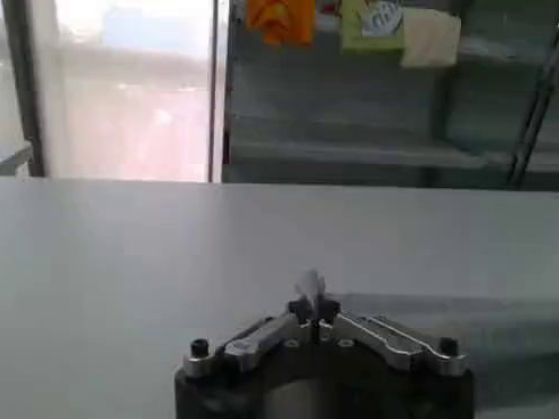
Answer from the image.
point (340, 74) distance to camera - 1.45 metres
which farther point (498, 82) vs point (197, 165) - point (197, 165)
point (29, 279) depth value - 0.31 metres
